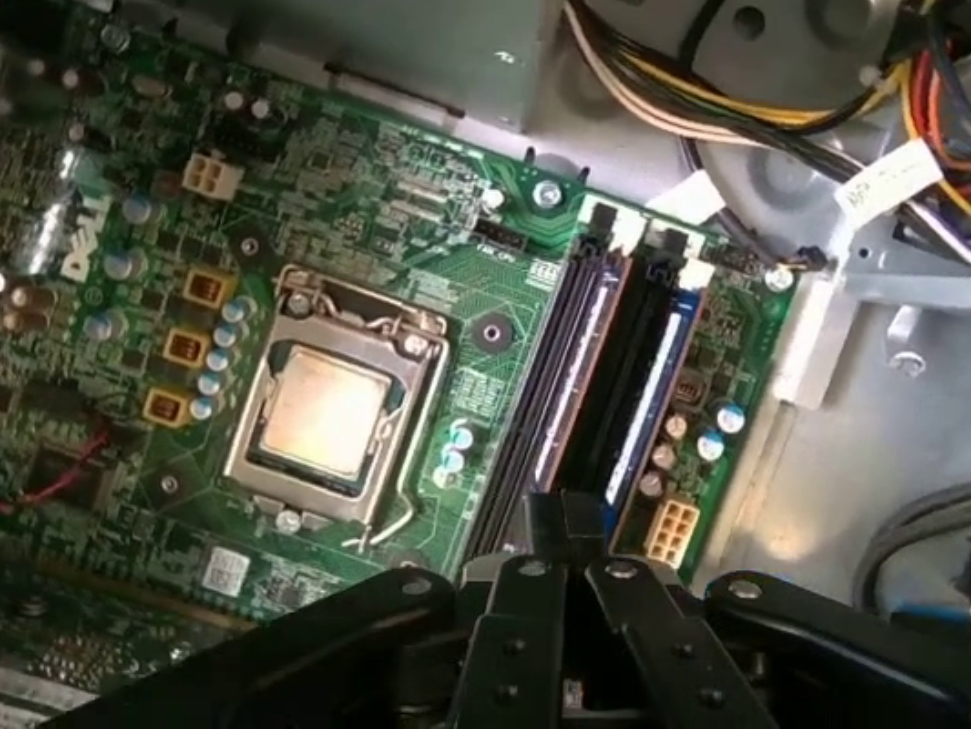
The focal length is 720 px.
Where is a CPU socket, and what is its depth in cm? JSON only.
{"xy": [347, 381], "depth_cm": 20.7}
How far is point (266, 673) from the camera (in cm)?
8.3
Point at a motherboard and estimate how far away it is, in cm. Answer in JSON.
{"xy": [290, 345], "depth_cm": 20.7}
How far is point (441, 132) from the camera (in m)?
0.212
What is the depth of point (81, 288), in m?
0.210
